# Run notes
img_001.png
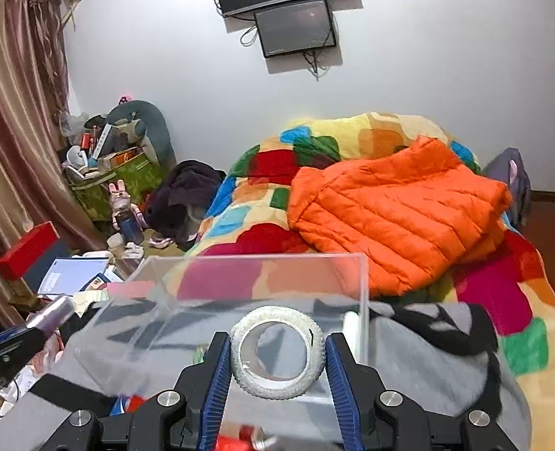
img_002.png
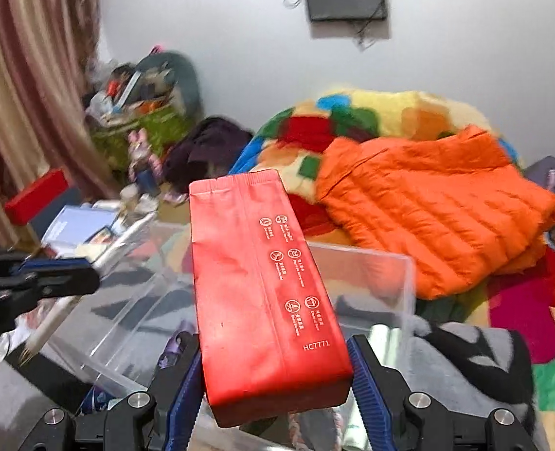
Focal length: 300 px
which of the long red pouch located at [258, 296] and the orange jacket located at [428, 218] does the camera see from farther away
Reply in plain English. From the camera's viewpoint, the farther of the long red pouch located at [258, 296] and the orange jacket located at [428, 218] is the orange jacket.
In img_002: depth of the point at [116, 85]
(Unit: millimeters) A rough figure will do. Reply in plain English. The distance between the lens and the point at [116, 85] is 1669 mm.
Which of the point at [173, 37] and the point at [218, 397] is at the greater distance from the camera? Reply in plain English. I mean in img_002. Of the point at [173, 37] and the point at [218, 397], the one farther from the camera is the point at [173, 37].
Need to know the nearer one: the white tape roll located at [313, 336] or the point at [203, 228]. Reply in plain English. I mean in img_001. Checking the white tape roll located at [313, 336] against the point at [203, 228], the one with less depth is the white tape roll located at [313, 336].
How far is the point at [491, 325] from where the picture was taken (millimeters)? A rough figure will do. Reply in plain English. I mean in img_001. The camera sees the point at [491, 325] at a depth of 253 mm.
